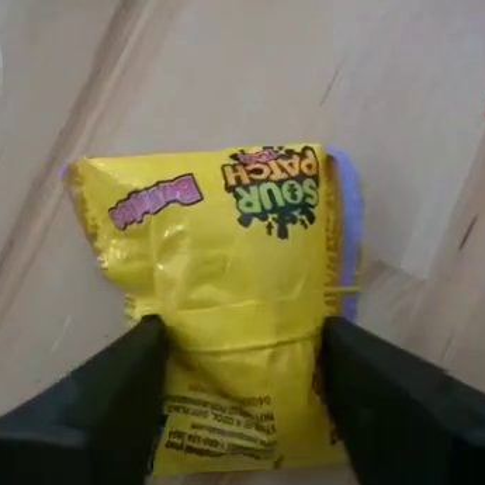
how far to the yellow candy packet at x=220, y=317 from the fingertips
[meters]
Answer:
Around 0.018 m
